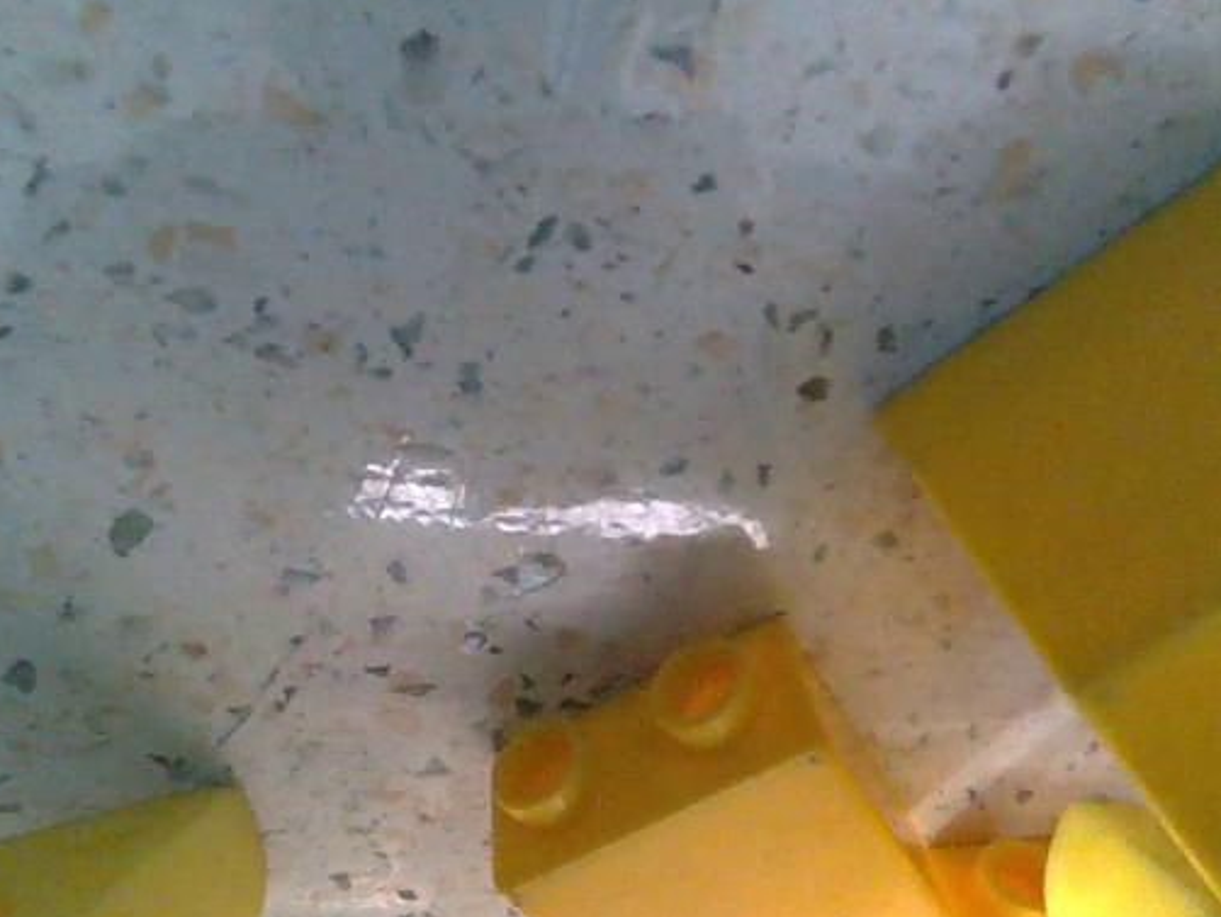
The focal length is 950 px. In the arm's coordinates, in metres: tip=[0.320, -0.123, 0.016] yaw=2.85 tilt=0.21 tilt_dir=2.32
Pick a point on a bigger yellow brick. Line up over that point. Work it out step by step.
Bigger yellow brick: at (1176, 502)
Where the gripper would land: (652, 845)
Error right in the picture ≈ 0.030 m
Error up in the picture ≈ 0.048 m
Picture right, in the arm's axes = (cos(yaw), sin(yaw)) = (cos(2.85), sin(2.85)) = (-0.958, 0.287)
Picture up, in the arm's axes = (-sin(yaw), cos(yaw)) = (-0.287, -0.958)
Move = error right × picture right + error up × picture up = 0.030 × (-0.958, 0.287) + 0.048 × (-0.287, -0.958) = (-0.043, -0.037) m
Goal = tip + move = (0.320, -0.123) + (-0.043, -0.037) = (0.277, -0.160) m
Length of the move = √((-0.043)² + (-0.037)²) = 0.057 m
Lined up before the move (within 0.02 m)? 0.057 ≥ 0.02, so no
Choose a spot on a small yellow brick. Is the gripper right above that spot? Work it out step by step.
Small yellow brick: at (701, 850)
Where the gripper would land: (652, 845)
Error right in the picture ≈ 0.003 m
Error up in the picture ≈ 0.011 m
Picture right, in the arm's axes = (cos(yaw), sin(yaw)) = (cos(2.85), sin(2.85)) = (-0.958, 0.287)
Picture up, in the arm's axes = (-sin(yaw), cos(yaw)) = (-0.287, -0.958)
Move = error right × picture right + error up × picture up = 0.003 × (-0.958, 0.287) + 0.011 × (-0.287, -0.958) = (-0.006, -0.010) m
Goal = tip + move = (0.320, -0.123) + (-0.006, -0.010) = (0.314, -0.133) m
Length of the move = √((-0.006)² + (-0.010)²) = 0.012 m
Lined up (within 0.02 m)? 0.012 < 0.02, so yes
